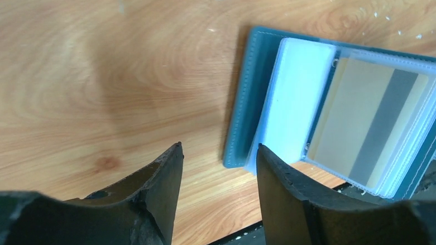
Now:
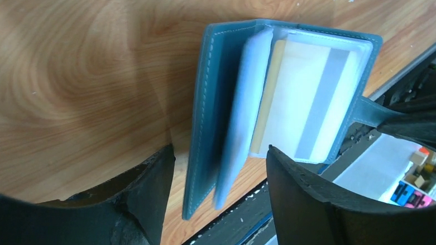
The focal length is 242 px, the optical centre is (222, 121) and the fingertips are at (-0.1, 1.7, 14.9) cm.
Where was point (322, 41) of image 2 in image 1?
[385, 61]
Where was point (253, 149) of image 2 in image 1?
[308, 154]
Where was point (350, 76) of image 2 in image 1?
[420, 101]
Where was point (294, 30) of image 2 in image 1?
[357, 49]
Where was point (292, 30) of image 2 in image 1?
[354, 49]
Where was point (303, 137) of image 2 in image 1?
[359, 157]
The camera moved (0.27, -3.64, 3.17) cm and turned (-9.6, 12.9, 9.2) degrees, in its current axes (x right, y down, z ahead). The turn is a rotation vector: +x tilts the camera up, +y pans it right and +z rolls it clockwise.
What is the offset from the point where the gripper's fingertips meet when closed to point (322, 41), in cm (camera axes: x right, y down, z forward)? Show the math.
Match in image 1: (385, 61)
Lens distortion: small
Corrected for the turn = (385, 61) rotated by (9.6, -12.9, -9.2) degrees = (309, 5)
Disparity in y = 5 - 41 = -36 px
Pixels from centre = 5 - 121 = -116 px
Depth = (focal length * move down - pixels from centre * move ahead) / disparity = (242 * (-3.64) - (-116) * 3.17) / (-36) = (-880.88 - (-367.72)) / (-36) = -513.16 / (-36) = 14.3 cm
Right of the camera = (x - centre x) * depth / focal length = (322 - 222) * 14.3 / 242 = 5.9 cm
Down from the camera = (y - centre y) * depth / focal length = (41 - 121) * 14.3 / 242 = -4.7 cm
From the fingertips = (right, down, depth) - fingertips = (5.9, -4.7, 14.3) - (-0.1, 1.7, 14.9) = (6.0, -6.4, -0.6) cm
Between the fingers? no
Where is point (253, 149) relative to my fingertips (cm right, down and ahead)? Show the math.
Match in image 1: (308, 154)
Lens distortion: small
Corrected for the turn = (308, 154) rotated by (9.6, -12.9, -9.2) degrees = (251, 103)
Disparity in y = 103 - 149 = -46 px
Pixels from centre = 103 - 121 = -18 px
Depth = (focal length * move down - pixels from centre * move ahead) / disparity = (242 * (-3.64) - (-18) * 3.17) / (-46) = (-880.88 - (-57.06)) / (-46) = -823.82 / (-46) = 17.9 cm
Right of the camera = (x - centre x) * depth / focal length = (253 - 222) * 17.9 / 242 = 2.3 cm
Down from the camera = (y - centre y) * depth / focal length = (149 - 121) * 17.9 / 242 = 2.1 cm
From the fingertips = (right, down, depth) - fingertips = (2.3, 2.1, 17.9) - (-0.1, 1.7, 14.9) = (2.4, 0.4, 3.0) cm
Between the fingers? no
